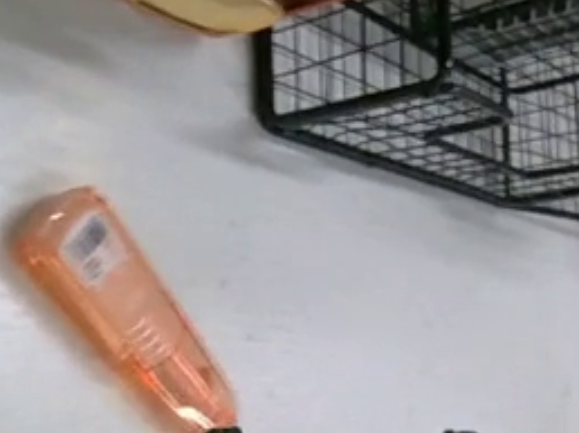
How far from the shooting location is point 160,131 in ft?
0.867

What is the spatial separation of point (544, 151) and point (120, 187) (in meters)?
0.306

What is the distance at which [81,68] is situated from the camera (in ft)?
0.805

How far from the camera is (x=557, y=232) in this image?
1.628 ft

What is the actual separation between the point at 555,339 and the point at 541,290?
3.3 centimetres

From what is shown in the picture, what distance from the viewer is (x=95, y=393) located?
231 millimetres

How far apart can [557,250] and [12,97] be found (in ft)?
1.144

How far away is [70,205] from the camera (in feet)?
0.725

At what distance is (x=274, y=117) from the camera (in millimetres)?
295

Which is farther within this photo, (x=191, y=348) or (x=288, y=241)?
(x=288, y=241)

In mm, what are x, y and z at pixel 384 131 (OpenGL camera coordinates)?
(38, 33, -357)

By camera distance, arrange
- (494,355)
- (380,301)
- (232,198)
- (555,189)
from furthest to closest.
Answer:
(555,189), (494,355), (380,301), (232,198)

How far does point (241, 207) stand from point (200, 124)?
29 mm

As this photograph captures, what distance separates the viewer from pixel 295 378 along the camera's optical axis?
29.6cm

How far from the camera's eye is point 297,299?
0.303 metres

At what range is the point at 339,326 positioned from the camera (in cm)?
32.0

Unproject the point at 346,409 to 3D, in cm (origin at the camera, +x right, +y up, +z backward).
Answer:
(2.1, -7.1, -31.6)

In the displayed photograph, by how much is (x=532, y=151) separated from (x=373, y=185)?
0.522 feet

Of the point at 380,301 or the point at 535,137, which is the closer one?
the point at 380,301

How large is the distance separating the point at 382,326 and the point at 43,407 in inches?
6.16

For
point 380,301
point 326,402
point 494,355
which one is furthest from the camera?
point 494,355

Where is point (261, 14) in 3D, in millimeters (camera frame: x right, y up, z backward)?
(-6, 50, -231)

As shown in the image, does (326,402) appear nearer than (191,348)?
No
